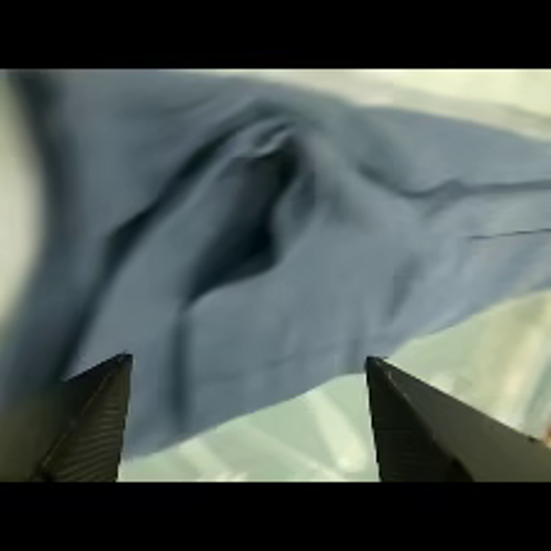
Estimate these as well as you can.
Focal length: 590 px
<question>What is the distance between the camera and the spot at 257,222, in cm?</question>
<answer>27.8 cm</answer>
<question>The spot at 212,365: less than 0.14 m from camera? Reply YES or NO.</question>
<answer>NO</answer>
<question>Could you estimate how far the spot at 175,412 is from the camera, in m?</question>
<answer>0.302 m</answer>
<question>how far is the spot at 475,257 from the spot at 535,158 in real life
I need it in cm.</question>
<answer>8.9 cm</answer>
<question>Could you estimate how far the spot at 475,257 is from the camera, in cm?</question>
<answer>47.9 cm</answer>
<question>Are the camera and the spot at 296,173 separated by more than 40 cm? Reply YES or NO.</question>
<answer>NO</answer>
